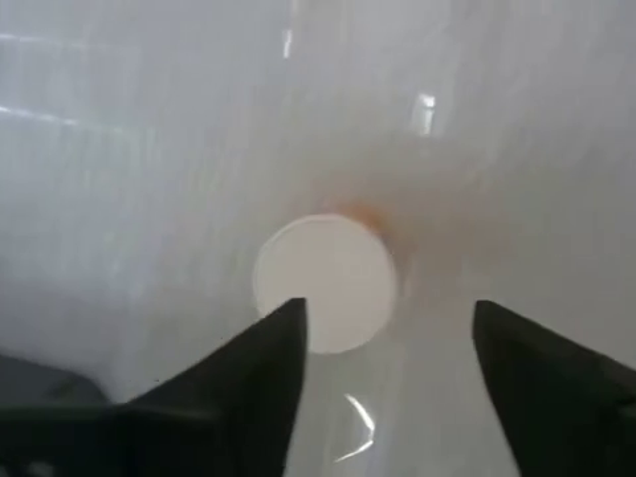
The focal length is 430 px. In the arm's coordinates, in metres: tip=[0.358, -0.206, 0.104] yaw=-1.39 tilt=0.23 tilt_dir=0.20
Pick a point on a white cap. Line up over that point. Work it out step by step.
White cap: pixel (325, 264)
Going straight down, the gripper lands at: (384, 286)
Error right in the picture ≈ -0.020 m
Error up in the picture ≈ 0.008 m
Picture right, in the arm's axes = (cos(yaw), sin(yaw)) = (cos(-1.39), sin(-1.39)) = (0.180, -0.984)
Picture up, in the arm's axes = (-sin(yaw), cos(yaw)) = (0.984, 0.180)
Move = error right · picture right + error up · picture up = -0.020 · (0.180, -0.984) + 0.008 · (0.984, 0.180) = (0.004, 0.021) m
Goal = tip + move = (0.358, -0.206) + (0.004, 0.021) = (0.362, -0.185) m
Length of the move = √(0.004² + 0.021²) = 0.021 m
Lined up before the move (within 0.02 m)? 0.021 ≥ 0.02, so no
